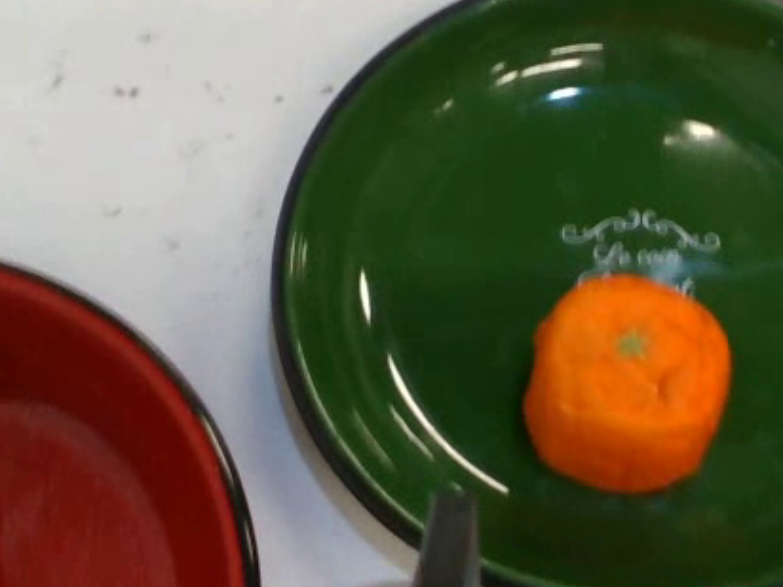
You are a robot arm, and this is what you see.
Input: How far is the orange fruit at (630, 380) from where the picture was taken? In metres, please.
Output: Around 0.326 metres.
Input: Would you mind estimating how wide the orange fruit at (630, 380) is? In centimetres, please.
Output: About 5.7 centimetres, judging by the image.
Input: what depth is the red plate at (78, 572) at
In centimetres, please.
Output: Somewhere near 35.1 centimetres.
